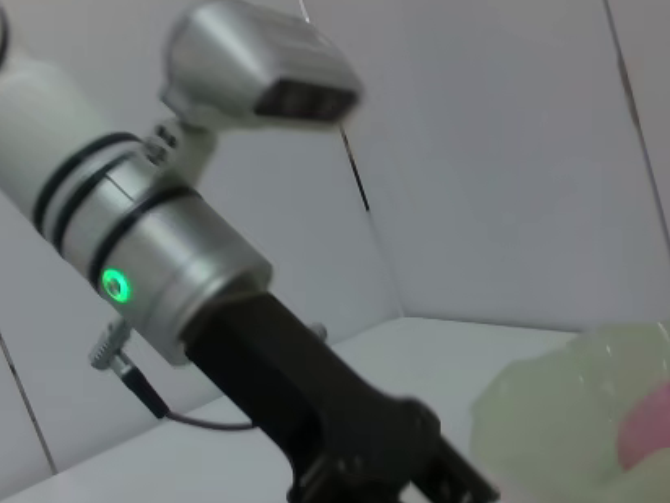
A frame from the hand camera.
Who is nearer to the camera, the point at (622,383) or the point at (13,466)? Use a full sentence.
Comparing the point at (622,383) and the point at (13,466), the smaller distance from the camera belongs to the point at (622,383).
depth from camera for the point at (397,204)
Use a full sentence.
Looking through the camera, the point at (397,204) is about 1021 millimetres away.
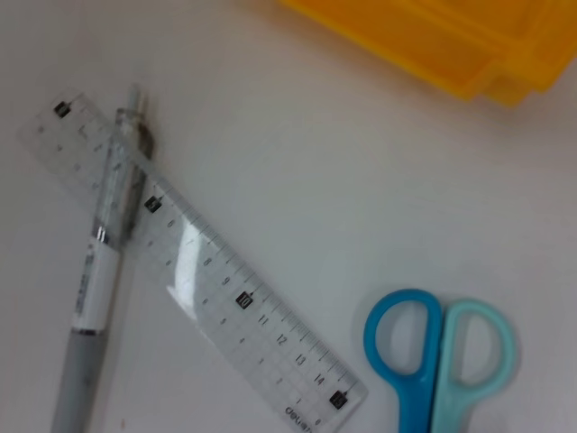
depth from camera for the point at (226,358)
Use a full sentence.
Looking through the camera, the point at (226,358) is about 201 millimetres away.
